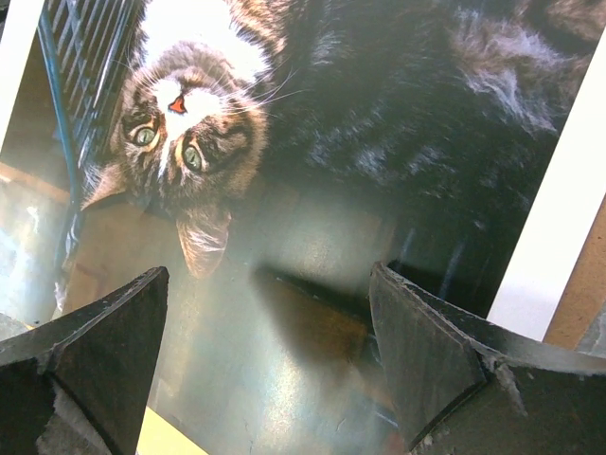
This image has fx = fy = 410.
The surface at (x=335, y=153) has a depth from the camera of 16.8 centimeters.
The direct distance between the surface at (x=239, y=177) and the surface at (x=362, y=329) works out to 8.5 centimeters.
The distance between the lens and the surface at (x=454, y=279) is 14.7 centimeters.
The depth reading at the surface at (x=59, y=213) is 23.7 centimeters.
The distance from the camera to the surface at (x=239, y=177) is 18.6 centimeters.
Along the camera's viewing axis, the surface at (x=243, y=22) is 19.2 centimeters out.
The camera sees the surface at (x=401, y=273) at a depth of 15.4 centimeters.
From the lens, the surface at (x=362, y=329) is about 15.9 centimeters away.
